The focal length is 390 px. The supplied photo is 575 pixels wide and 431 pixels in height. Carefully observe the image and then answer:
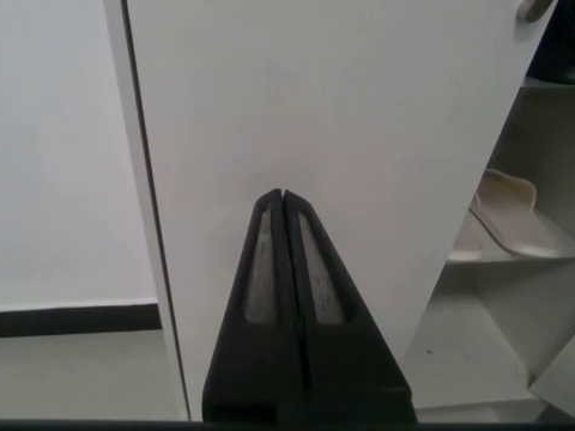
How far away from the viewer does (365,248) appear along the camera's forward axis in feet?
0.93

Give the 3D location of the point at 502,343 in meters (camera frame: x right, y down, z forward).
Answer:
(0.299, 0.179, 0.570)

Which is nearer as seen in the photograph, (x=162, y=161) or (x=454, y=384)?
(x=162, y=161)

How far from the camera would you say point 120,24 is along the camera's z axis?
16.8 centimetres

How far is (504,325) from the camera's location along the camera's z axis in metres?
0.57

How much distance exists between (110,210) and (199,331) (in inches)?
11.56

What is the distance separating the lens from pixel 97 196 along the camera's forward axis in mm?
503

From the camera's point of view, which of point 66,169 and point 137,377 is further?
point 137,377

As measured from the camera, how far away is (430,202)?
26.9 centimetres

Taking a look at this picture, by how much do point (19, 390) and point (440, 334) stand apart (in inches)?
25.01

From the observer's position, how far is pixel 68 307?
1.973 ft

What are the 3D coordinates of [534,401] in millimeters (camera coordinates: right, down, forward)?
(318, 241, 529)

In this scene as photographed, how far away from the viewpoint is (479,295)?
0.62 meters

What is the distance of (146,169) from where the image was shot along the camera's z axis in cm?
21.1

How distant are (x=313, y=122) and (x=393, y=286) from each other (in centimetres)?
16.0

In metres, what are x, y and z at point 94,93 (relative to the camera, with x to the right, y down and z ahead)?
(-0.222, -0.140, 0.429)

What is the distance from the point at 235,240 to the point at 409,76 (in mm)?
140

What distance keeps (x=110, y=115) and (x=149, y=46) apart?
308 millimetres

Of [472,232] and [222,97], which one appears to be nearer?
[222,97]

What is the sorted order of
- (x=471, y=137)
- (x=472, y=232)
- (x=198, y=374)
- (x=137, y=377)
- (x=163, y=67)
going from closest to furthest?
(x=163, y=67) → (x=471, y=137) → (x=198, y=374) → (x=472, y=232) → (x=137, y=377)

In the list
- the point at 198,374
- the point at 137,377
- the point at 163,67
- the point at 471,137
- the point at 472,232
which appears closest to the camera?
the point at 163,67

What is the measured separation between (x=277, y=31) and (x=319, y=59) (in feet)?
0.08

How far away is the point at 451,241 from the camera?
11.58 inches
